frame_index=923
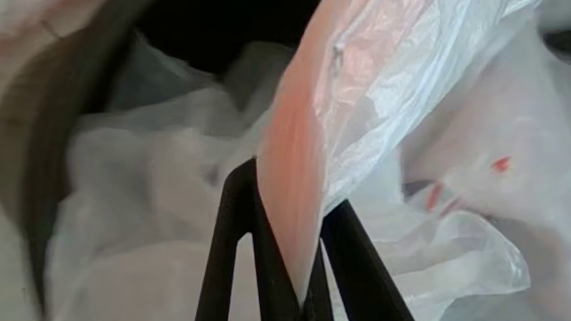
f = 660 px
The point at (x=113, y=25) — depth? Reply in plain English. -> 0.256 meters.
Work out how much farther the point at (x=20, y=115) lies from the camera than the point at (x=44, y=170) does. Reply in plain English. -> Just about 0.246 meters.
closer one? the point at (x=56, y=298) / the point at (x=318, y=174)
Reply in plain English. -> That's the point at (x=318, y=174).
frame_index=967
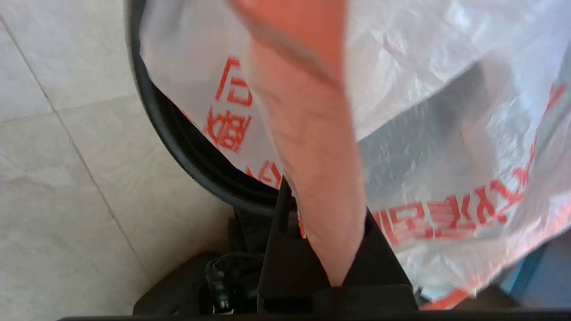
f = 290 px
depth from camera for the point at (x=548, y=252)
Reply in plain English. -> Somewhere near 1.039 meters.
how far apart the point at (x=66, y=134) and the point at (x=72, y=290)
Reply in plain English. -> Around 0.287 meters.
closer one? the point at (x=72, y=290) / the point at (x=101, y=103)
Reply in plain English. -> The point at (x=101, y=103), by the look of it.
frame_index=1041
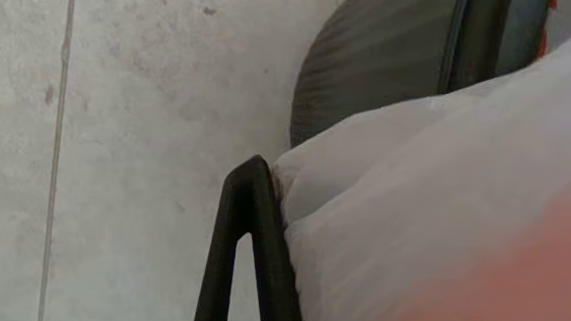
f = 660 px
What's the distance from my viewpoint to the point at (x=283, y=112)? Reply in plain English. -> The camera is 0.395 meters from the point at (x=283, y=112).
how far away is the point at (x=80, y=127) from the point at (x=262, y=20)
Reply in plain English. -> About 0.122 meters, straight-line.
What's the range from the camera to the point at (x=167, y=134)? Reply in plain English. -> Looks like 0.380 meters.
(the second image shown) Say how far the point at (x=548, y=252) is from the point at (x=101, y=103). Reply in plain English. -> Estimated: 1.429 meters.
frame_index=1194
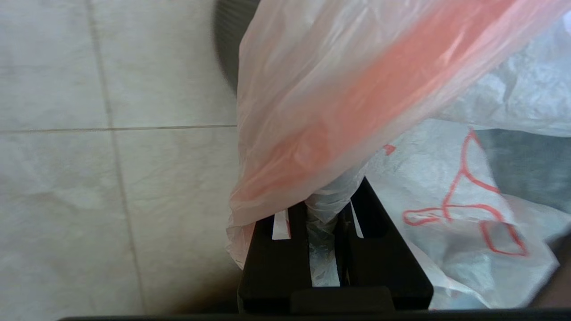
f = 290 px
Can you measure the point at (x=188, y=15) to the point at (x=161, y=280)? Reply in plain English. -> 0.378 meters
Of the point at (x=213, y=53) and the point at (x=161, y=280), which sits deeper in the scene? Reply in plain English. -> The point at (x=161, y=280) is the more distant one.
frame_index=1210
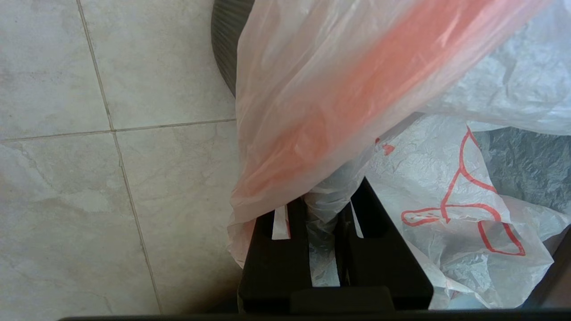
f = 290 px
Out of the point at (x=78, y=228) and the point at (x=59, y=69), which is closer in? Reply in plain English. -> The closer one is the point at (x=59, y=69).
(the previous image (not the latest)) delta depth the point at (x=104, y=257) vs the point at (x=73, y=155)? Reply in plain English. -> Roughly 0.068 meters.
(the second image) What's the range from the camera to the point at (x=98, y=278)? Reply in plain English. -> Estimated at 0.507 meters.
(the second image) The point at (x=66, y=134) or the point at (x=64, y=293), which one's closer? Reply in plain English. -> The nearer one is the point at (x=66, y=134).
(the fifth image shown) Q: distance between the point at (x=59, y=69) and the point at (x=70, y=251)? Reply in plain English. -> Roughly 0.230 meters.
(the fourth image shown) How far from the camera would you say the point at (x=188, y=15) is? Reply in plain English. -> Its depth is about 0.310 meters.
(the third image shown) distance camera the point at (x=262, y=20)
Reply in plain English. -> About 0.389 meters from the camera.
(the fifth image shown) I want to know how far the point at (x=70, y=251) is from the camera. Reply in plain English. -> 0.371 meters.
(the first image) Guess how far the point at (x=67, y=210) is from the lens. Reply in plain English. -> It's roughly 0.244 meters from the lens.
